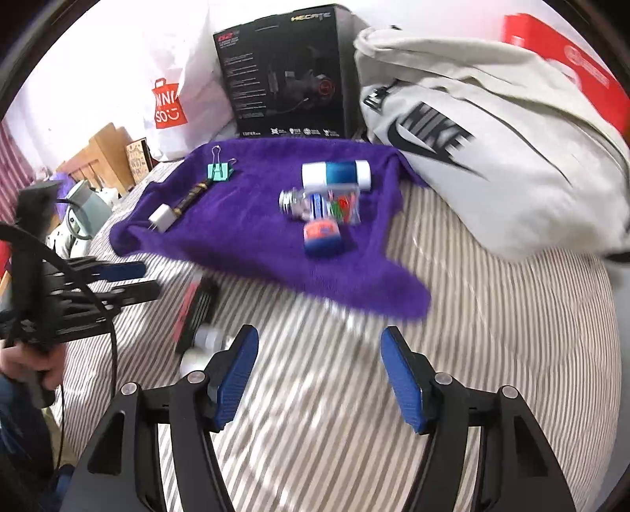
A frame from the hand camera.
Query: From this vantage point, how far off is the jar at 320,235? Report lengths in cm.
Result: approximately 21.6 centimetres
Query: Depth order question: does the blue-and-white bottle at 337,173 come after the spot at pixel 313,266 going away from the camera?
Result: yes
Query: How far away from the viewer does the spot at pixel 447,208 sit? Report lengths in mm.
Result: approximately 253 millimetres
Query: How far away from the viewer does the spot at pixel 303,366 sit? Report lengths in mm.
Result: approximately 175 millimetres
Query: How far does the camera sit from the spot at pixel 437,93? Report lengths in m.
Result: approximately 0.192 metres
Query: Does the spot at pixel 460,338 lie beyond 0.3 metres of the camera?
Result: no
